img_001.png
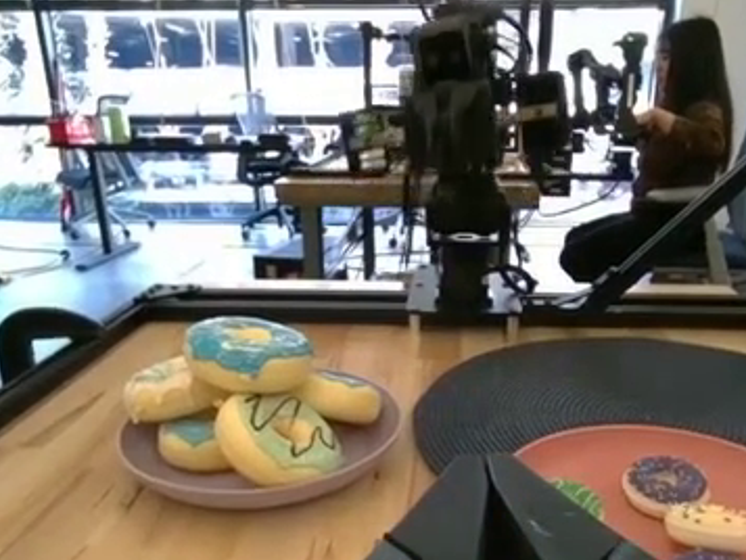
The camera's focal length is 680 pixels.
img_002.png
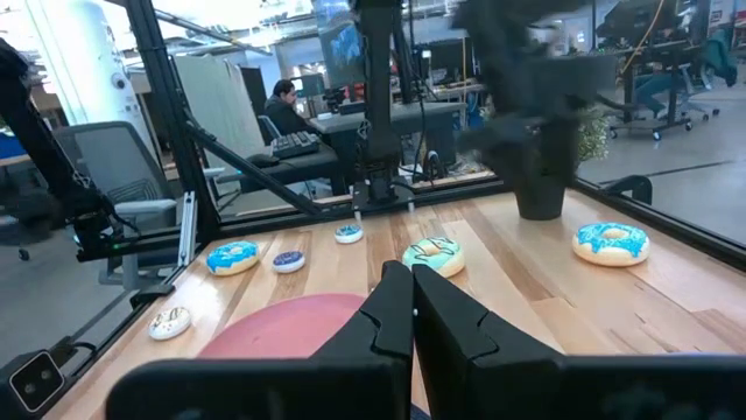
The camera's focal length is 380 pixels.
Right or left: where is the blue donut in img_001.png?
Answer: left
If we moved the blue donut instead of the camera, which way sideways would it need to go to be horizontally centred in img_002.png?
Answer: right
